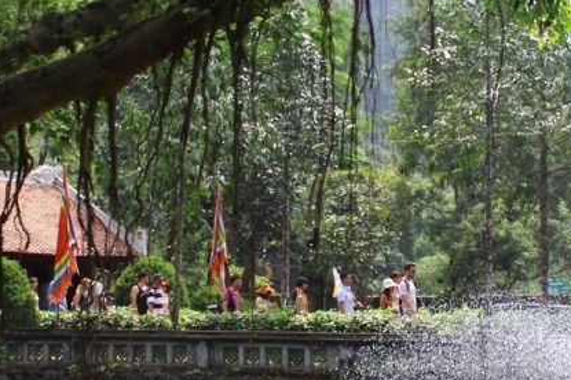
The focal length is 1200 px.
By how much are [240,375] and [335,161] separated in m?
10.1

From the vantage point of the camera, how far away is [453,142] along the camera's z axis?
26.8 m

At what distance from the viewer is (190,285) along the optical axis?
2644 cm

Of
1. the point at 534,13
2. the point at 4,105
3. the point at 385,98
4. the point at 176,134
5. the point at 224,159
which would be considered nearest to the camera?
the point at 4,105

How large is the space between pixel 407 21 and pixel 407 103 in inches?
166

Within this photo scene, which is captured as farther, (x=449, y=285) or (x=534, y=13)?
(x=449, y=285)

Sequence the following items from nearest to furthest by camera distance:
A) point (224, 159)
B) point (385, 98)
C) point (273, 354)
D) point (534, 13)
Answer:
point (534, 13) → point (273, 354) → point (224, 159) → point (385, 98)

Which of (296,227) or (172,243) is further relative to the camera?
(296,227)

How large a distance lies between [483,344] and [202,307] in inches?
381

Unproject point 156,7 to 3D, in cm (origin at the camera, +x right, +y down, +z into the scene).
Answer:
(-55, -78, 519)

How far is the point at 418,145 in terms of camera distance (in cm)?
3508

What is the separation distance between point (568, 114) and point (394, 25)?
14.6m

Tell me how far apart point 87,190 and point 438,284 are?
3591 cm

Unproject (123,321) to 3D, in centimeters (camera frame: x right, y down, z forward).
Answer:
(-255, 207, 1916)

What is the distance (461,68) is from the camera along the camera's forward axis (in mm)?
26233

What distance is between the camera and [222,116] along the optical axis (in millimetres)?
23581

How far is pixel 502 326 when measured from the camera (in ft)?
50.7

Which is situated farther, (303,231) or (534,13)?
(303,231)

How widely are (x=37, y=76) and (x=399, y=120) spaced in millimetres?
32129

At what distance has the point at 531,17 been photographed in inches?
305

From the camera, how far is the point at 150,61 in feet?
15.8

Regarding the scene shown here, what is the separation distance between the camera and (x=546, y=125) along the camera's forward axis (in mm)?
27982

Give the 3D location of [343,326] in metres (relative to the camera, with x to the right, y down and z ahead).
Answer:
(0.80, 1.88, 16.48)
